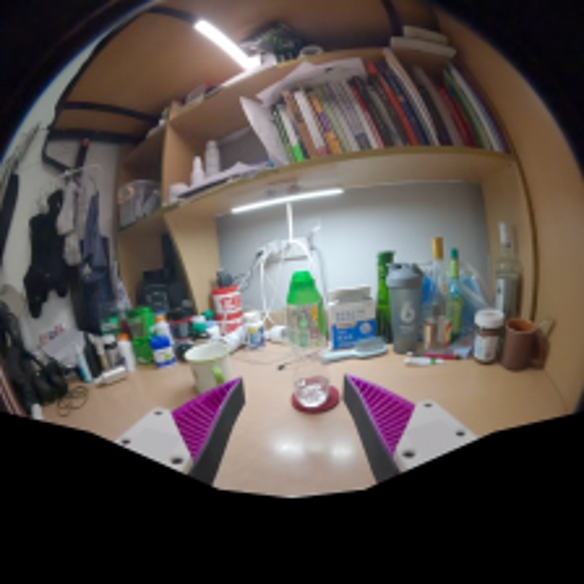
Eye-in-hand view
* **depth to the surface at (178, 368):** 54.9cm
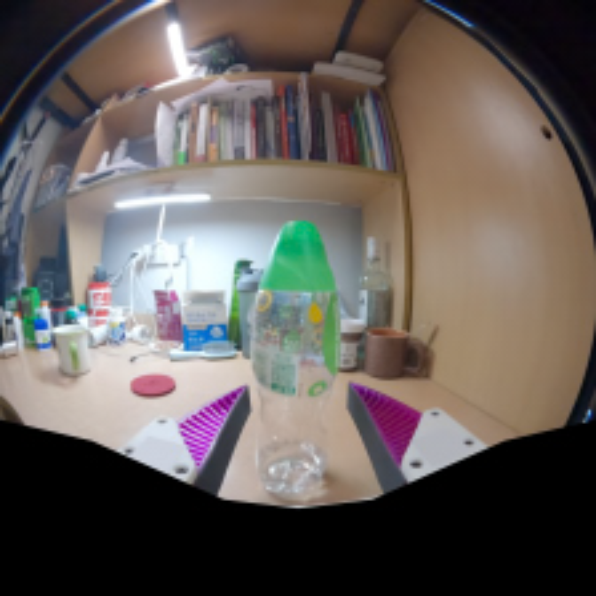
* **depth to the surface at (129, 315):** 59.5cm
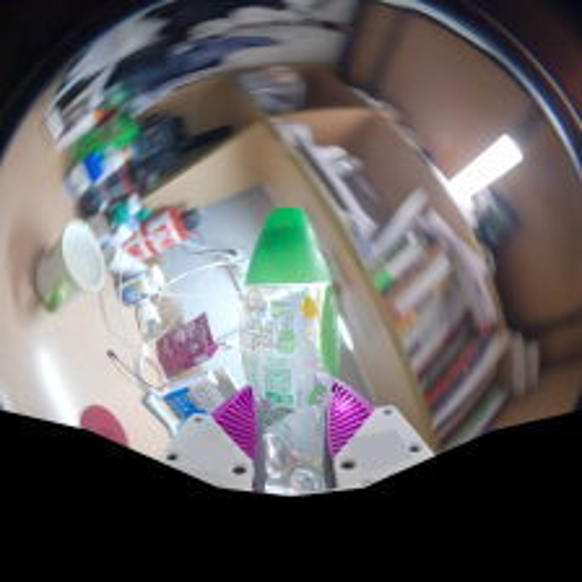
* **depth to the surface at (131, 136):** 28.0cm
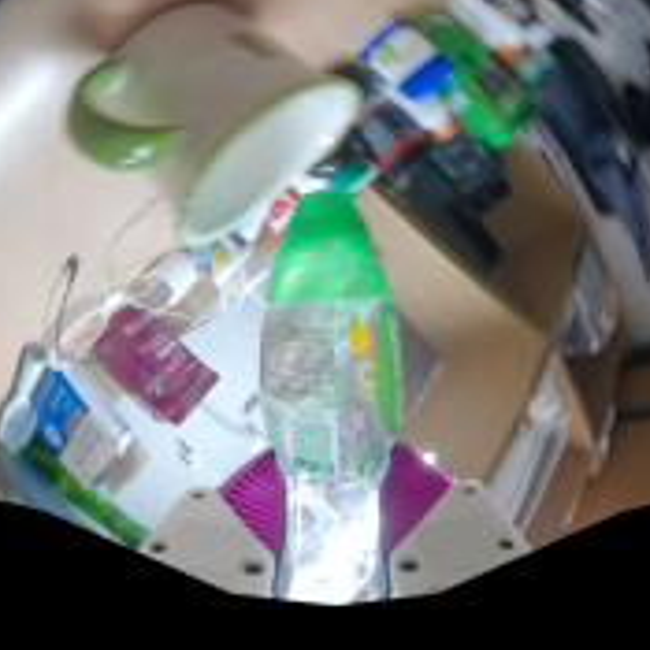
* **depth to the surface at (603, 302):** 45.9cm
